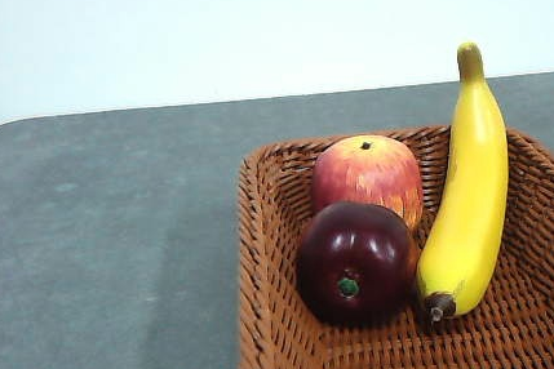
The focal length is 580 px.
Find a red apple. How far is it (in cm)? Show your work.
Location: (364, 176)
Endpoints: (314, 166), (421, 187)
Apparent size = sqrt((421 - 314)**2 + (187 - 166)**2) = 109 px
True size ~ 6.7 cm
Depth = focal length * true size / apparent size = 580 * 6.7 / 109 = 35.7 cm
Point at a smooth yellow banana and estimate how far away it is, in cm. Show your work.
Location: (468, 182)
Endpoints: (446, 175), (508, 187)
Apparent size = sqrt((508 - 446)**2 + (187 - 175)**2) = 63 px
True size ~ 3.8 cm
Depth = focal length * true size / apparent size = 580 * 3.8 / 63 = 35.0 cm
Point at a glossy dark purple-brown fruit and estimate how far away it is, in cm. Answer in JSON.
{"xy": [355, 263], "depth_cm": 28.8}
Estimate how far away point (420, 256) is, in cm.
30.9
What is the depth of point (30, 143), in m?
0.609
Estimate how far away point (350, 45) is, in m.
0.685
